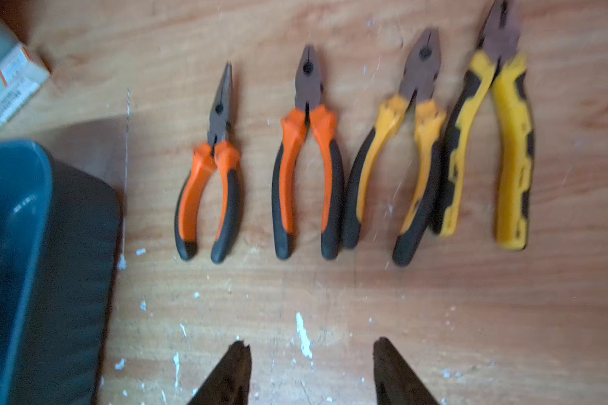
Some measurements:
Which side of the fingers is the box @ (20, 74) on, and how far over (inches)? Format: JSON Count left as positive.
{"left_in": 13.6}
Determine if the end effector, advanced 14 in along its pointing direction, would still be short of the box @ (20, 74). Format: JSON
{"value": false}
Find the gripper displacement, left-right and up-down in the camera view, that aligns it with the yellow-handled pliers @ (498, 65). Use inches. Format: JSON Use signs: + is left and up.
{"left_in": -5.1, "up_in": 3.7}
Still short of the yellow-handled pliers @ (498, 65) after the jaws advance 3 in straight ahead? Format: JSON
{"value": true}
